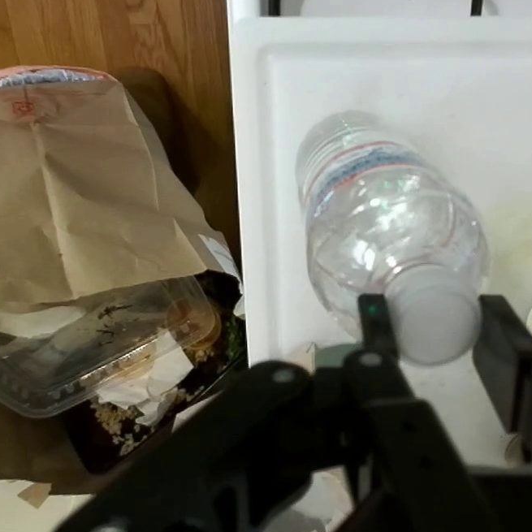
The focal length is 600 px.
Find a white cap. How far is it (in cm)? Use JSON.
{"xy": [434, 304], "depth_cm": 16.0}
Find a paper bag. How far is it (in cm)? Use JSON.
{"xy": [47, 217], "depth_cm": 51.1}
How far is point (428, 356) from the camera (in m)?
0.162
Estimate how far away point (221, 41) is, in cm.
123.7
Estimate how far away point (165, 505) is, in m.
0.086
